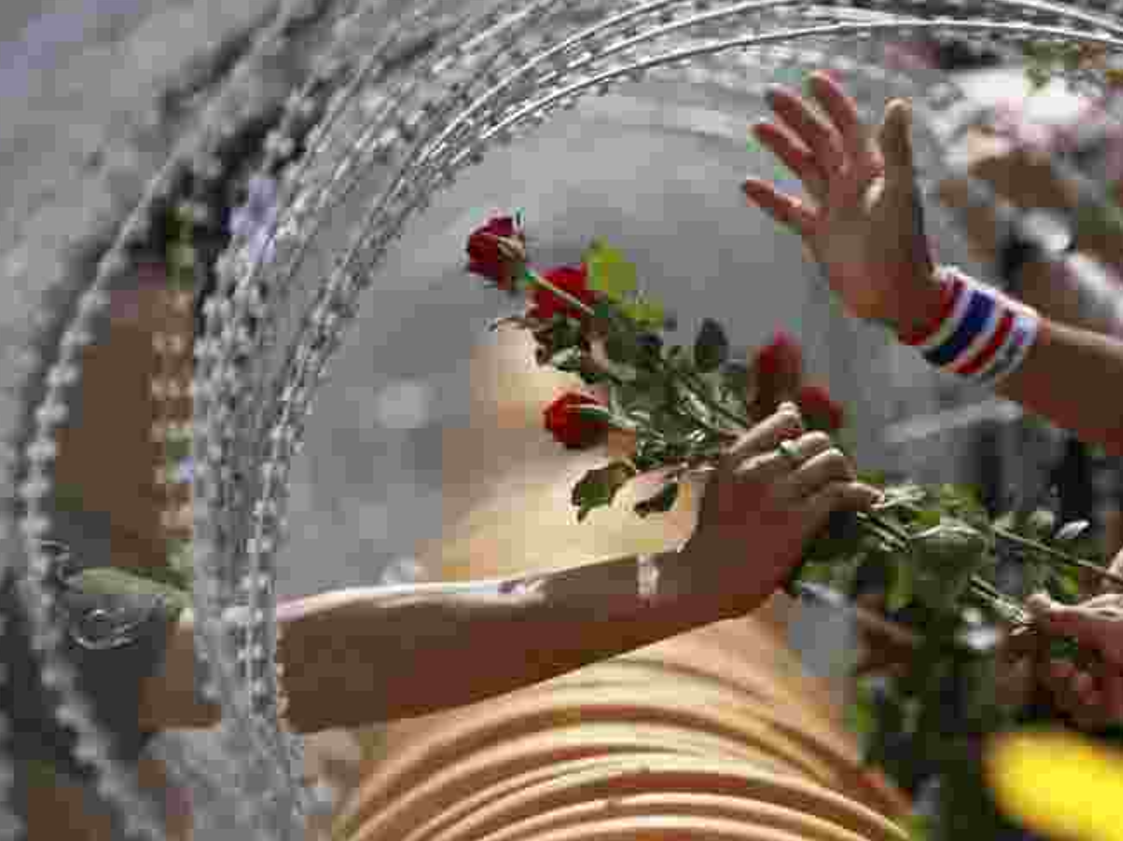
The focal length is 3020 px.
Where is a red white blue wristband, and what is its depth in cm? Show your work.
Location: (978, 330)
Edge pixels: (906, 337), (1035, 335)
Apparent span = sqrt((1035 - 906)^2 + (337 - 335)^2) = 129 px
Real span ≈ 8.2 cm
Distance = focal length * real span / apparent span = 3020 * 8.2 / 129 = 192.0 cm
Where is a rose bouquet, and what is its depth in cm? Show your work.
Location: (861, 556)
Edge pixels: (489, 221), (1025, 715)
Apparent span = sqrt((1025 - 489)^2 + (715 - 221)^2) = 729 px
Real span ≈ 41.9 cm
Distance = focal length * real span / apparent span = 3020 * 41.9 / 729 = 173.6 cm
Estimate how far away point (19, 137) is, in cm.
145.2
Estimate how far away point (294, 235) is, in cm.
161.0
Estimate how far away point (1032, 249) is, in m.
2.518
